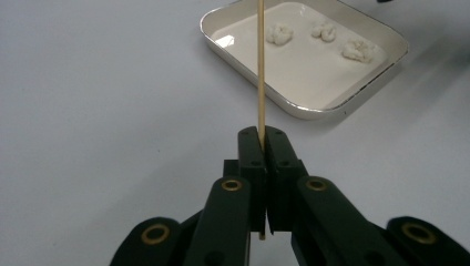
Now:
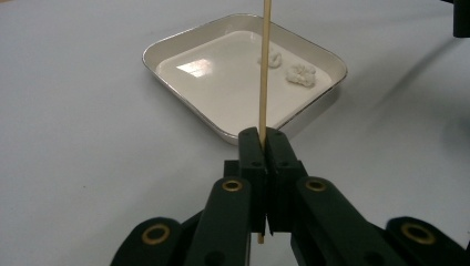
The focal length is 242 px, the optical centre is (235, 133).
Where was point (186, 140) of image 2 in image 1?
[249, 109]
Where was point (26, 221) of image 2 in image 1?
[111, 176]
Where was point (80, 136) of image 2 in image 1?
[146, 101]
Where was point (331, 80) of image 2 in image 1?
[389, 56]
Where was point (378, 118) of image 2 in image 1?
[438, 97]
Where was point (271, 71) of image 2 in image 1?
[324, 45]
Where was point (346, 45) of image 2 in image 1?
[401, 21]
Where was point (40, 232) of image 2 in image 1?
[125, 186]
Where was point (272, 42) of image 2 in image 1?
[324, 15]
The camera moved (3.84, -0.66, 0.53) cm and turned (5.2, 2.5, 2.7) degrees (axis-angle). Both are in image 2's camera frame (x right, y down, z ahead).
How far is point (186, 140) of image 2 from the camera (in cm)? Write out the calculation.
In image 1: (249, 109)
Lens distortion: small
Corrected for the turn = (249, 109) rotated by (-5.2, -2.5, -2.7) degrees = (238, 131)
Shift in x = 238 - 186 = 52 px
Pixels from centre = 238 - 235 = 3 px
Depth = (focal length * move right - pixels from centre * move ahead) / shift = (242 * 3.84 - 3 * 0.53) / 52 = (929.28 - 1.59) / 52 = 927.69 / 52 = 17.8 cm
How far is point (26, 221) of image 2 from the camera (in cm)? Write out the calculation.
In image 1: (111, 176)
Lens distortion: small
Corrected for the turn = (111, 176) rotated by (-5.2, -2.5, -2.7) degrees = (97, 207)
Shift in x = 97 - 26 = 71 px
Pixels from centre = 97 - 235 = -138 px
Depth = (focal length * move right - pixels from centre * move ahead) / shift = (242 * 3.84 - (-138) * 0.53) / 71 = (929.28 - (-73.14)) / 71 = 1002.42 / 71 = 14.1 cm
